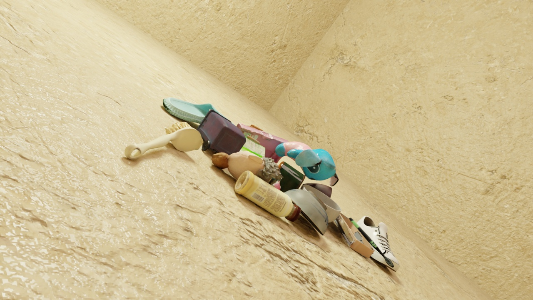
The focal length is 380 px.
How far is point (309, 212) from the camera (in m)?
0.951
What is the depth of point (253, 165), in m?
0.880
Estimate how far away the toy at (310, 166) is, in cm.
117.9
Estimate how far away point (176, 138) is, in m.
0.719
